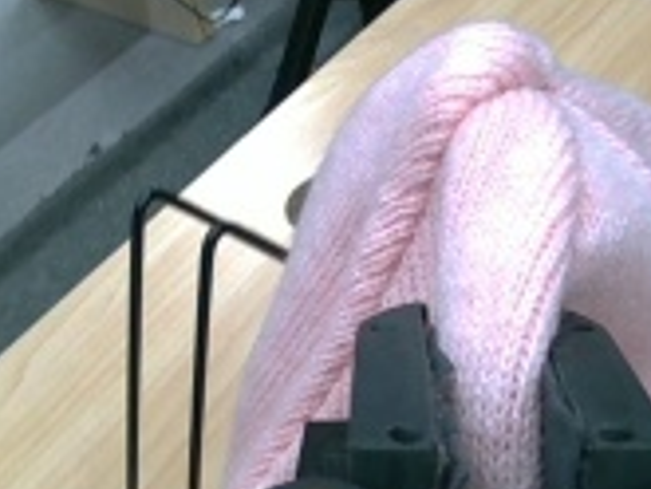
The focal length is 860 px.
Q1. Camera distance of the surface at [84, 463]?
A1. Around 0.39 meters

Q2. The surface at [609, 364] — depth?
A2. Around 0.09 meters

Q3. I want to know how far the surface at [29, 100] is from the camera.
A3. Around 1.70 meters

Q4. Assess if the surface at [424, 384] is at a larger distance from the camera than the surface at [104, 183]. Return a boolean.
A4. False

